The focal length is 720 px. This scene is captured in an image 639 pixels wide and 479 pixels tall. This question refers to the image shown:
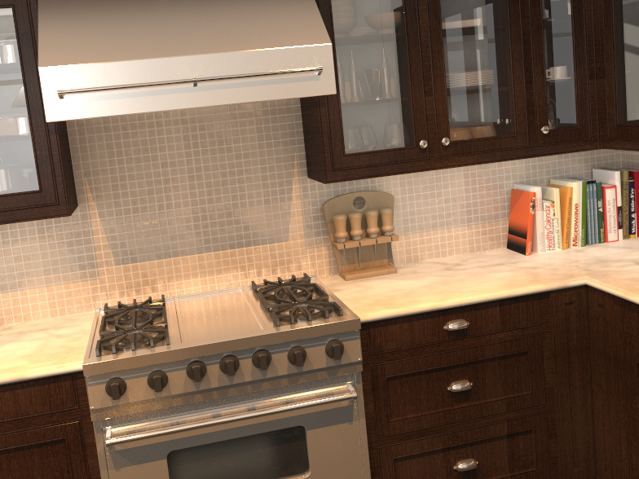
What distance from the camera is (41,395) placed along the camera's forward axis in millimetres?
2317

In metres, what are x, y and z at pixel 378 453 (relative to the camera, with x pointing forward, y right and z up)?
(2.64, 0.21, -0.77)

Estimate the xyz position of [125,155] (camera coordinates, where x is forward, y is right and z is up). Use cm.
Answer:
(283, -77, 33)

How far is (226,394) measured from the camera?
241 centimetres

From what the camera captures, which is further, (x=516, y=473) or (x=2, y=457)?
(x=516, y=473)

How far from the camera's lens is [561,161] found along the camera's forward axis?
130 inches

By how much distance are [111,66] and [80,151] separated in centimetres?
68

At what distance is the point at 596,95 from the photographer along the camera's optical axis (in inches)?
116

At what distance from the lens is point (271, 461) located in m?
2.54

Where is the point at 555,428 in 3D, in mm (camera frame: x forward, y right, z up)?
(2795, 897, -715)

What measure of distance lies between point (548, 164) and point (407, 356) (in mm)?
1257

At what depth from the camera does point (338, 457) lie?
2.58 metres

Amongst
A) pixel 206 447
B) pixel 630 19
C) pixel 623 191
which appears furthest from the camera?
pixel 623 191

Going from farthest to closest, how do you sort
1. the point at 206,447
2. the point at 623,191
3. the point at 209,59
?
the point at 623,191 > the point at 206,447 > the point at 209,59

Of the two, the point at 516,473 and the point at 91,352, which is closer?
the point at 91,352

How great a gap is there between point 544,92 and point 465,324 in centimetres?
102

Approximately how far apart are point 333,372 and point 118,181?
1.14m

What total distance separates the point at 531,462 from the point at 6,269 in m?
2.15

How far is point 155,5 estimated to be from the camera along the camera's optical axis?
2.39 m

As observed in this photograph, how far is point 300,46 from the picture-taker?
233 centimetres

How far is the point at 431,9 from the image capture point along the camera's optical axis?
2721mm

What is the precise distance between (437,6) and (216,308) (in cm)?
143
